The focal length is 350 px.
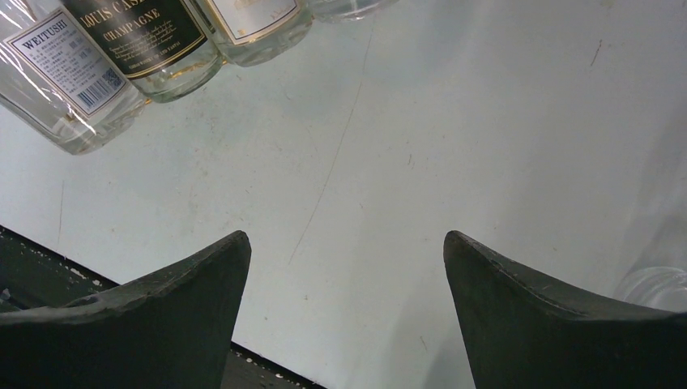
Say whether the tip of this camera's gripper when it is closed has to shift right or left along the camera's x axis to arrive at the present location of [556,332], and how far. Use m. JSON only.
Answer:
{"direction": "right", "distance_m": 0.041}

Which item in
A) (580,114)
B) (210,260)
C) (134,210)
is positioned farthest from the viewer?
(134,210)

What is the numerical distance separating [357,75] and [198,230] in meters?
0.22

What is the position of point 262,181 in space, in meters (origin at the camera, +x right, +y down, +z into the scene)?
(-0.082, -0.013, 0.343)

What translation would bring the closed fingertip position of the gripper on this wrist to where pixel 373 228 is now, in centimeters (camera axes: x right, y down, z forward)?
(2.6, 1.3, 18.1)

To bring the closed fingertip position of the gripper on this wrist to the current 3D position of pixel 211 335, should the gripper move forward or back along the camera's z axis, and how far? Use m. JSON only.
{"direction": "back", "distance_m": 0.040}

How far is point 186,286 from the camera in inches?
3.65

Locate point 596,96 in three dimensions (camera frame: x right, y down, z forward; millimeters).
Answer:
(227, -90, 313)

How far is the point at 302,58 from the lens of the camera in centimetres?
34.2

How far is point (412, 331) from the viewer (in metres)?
0.33

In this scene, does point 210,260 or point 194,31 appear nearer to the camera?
point 210,260

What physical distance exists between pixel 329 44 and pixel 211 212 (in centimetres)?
20.3

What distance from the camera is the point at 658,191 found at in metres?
0.30

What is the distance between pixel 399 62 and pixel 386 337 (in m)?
0.26

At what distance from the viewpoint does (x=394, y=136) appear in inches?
13.03

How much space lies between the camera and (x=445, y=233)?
1.063 ft

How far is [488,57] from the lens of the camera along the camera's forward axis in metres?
0.32

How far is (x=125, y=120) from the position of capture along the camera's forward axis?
1.006 feet

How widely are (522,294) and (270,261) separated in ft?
0.94

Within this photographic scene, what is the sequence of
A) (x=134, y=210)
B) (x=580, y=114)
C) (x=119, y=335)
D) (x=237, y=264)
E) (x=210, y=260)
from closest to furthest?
1. (x=119, y=335)
2. (x=210, y=260)
3. (x=237, y=264)
4. (x=580, y=114)
5. (x=134, y=210)

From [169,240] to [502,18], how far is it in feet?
1.27

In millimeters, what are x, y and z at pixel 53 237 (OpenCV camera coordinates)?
(-310, 44, 364)

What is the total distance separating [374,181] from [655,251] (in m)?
0.26

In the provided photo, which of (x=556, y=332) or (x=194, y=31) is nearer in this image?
(x=556, y=332)

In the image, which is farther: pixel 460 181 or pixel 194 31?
pixel 460 181

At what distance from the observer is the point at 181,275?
0.10 m

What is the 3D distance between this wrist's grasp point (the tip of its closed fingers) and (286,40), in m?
0.20
